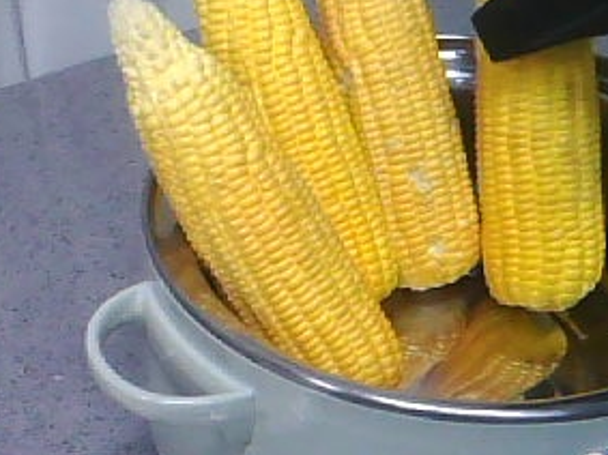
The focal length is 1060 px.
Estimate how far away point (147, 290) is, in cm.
39.0
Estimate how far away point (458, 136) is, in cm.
45.6
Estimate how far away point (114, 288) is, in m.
0.590
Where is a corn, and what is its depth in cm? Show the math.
Position in the image: (374, 7)
Endpoints: (350, 105), (446, 81)
Apparent size = √((446 - 350)² + (105 - 81)²) = 99 px
Actual size ≈ 4.0 cm
Distance from the camera = focal length · actual size / apparent size = 1060 · 4.0 / 99 = 42.8 cm
